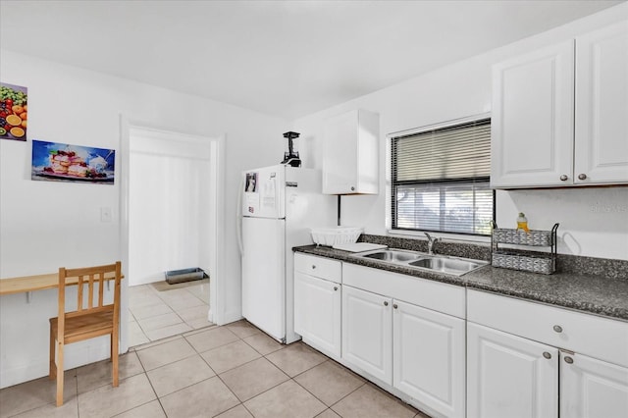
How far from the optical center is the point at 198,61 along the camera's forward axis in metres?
2.42

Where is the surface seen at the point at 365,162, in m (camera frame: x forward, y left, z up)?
(2.86, -0.49, 0.44)

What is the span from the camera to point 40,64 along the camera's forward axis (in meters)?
2.37

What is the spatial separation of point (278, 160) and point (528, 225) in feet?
8.99

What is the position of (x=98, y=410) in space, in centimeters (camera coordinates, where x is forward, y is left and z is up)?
(197, 140, -131)

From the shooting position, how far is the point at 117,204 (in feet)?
8.89

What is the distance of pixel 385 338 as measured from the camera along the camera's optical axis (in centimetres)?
207

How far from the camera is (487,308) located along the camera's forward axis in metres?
1.58

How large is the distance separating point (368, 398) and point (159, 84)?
10.5ft

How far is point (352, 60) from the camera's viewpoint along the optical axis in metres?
2.39

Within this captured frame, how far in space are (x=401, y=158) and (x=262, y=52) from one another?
59.8 inches

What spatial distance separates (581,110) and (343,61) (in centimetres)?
157

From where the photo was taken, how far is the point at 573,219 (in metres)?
1.85

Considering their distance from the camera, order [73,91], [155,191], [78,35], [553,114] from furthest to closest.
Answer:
[155,191], [73,91], [78,35], [553,114]

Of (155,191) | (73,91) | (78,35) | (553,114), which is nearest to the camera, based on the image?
(553,114)

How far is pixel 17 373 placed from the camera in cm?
227

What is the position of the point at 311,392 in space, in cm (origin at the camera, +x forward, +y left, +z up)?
(216, 2, -131)

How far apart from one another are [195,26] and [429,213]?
2.26m

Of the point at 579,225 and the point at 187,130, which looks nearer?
the point at 579,225

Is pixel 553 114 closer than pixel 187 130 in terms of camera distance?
Yes

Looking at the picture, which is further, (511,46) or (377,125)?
(377,125)

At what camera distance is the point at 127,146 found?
2768mm

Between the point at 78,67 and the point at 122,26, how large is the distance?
35.8 inches
